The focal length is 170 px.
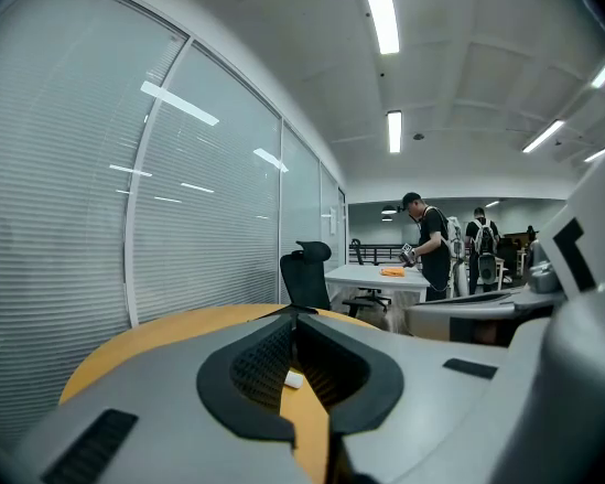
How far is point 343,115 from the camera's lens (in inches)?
104.59

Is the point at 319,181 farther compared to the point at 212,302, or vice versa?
the point at 319,181

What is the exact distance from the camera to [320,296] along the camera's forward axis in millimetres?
1196

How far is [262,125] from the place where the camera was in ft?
3.87

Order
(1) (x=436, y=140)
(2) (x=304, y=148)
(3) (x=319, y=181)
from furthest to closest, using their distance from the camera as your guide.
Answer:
(1) (x=436, y=140), (3) (x=319, y=181), (2) (x=304, y=148)

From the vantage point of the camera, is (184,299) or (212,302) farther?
(212,302)

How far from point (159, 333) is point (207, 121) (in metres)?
1.05

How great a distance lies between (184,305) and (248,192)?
0.80 metres

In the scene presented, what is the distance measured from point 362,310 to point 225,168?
2.79 m

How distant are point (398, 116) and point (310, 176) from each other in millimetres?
1571

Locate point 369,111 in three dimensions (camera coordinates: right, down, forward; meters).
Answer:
(1.292, -2.424, 2.540)

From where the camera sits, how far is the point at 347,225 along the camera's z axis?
439.6 centimetres

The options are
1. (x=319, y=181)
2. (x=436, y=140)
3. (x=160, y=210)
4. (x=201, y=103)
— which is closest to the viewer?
(x=160, y=210)

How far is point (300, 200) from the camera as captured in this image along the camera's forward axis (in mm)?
1810

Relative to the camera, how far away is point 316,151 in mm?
2282

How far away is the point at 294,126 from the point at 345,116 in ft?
5.85

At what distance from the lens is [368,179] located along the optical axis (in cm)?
404.5

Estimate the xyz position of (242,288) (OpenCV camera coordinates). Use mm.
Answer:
(-389, 308, 1039)

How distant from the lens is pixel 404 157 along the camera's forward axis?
358.9 cm

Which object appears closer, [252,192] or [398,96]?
[252,192]

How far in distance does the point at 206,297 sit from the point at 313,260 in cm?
66.0

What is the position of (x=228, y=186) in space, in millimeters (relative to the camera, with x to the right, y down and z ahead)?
(-441, -331, 916)

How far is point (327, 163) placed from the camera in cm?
279.0
